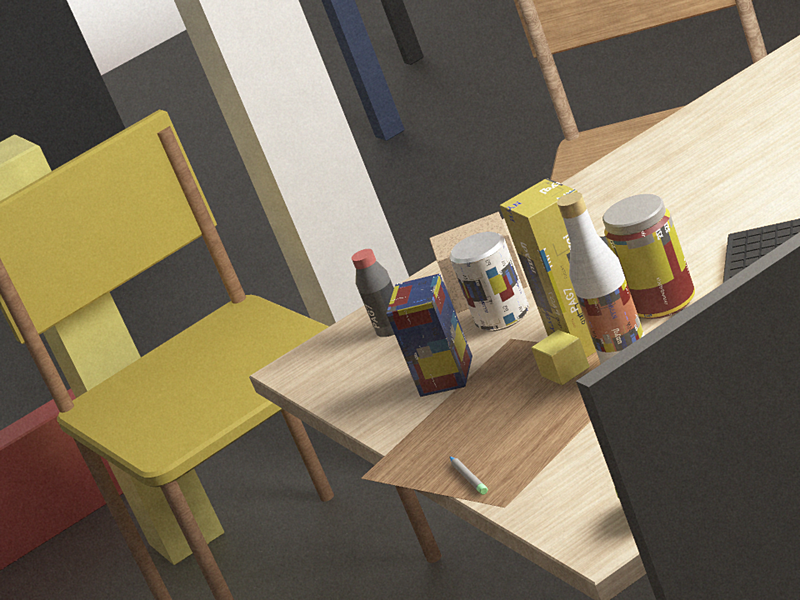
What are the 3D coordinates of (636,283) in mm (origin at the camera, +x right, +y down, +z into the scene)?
(287, -20, 2411)

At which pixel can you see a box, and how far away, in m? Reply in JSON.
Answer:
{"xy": [429, 335], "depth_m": 2.423}

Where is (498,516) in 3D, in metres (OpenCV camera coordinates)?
(0.108, 0.237, 2.180)

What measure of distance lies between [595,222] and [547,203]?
40.1 cm

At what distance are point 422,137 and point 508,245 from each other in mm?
2734

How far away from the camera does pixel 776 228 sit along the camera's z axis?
249.6cm

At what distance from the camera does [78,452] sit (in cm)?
409.5

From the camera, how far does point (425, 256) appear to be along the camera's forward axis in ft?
15.288

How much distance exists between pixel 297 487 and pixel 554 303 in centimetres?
164.8

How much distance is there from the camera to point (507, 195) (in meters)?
4.793

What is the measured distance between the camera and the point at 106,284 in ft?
11.548

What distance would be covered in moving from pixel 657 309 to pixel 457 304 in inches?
12.43

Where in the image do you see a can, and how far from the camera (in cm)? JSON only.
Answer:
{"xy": [489, 281], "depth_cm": 251.3}

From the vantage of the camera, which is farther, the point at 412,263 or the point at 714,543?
the point at 412,263

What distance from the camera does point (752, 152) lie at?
2742 mm

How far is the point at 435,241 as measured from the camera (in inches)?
104.41

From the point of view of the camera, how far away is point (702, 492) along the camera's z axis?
184.2 centimetres

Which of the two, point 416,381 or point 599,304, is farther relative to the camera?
point 416,381

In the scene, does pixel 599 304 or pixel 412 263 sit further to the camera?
pixel 412 263
